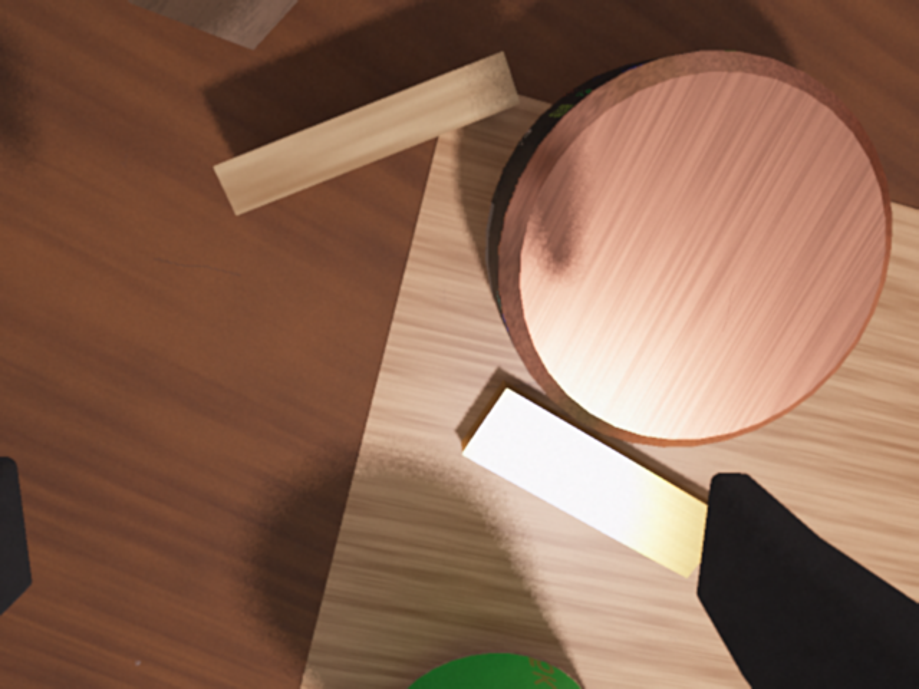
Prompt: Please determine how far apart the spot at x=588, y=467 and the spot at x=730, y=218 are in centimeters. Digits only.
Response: 7.7

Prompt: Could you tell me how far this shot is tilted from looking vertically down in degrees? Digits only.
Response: 18

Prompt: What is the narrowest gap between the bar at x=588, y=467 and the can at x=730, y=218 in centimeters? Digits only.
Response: 0.8

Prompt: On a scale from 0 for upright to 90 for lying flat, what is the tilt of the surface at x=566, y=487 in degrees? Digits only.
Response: 90

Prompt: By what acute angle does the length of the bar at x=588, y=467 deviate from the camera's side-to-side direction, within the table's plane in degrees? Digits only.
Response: 33

